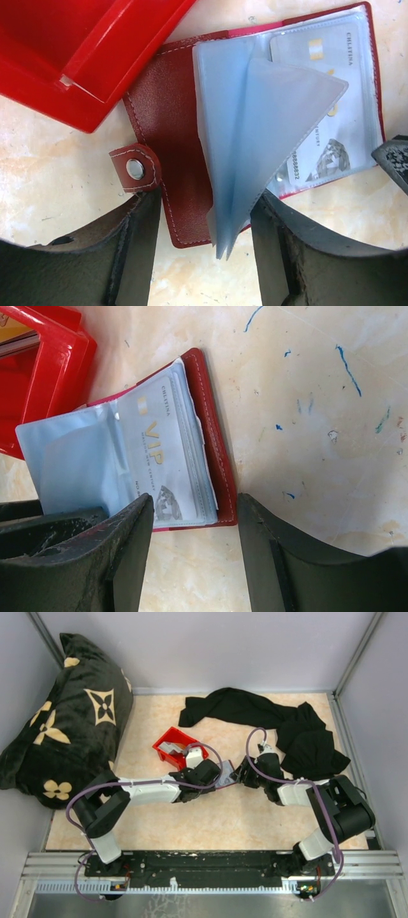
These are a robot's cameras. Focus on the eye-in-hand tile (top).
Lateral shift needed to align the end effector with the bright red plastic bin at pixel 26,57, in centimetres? Roughly 6.1 cm to the left for the bright red plastic bin at pixel 26,57.
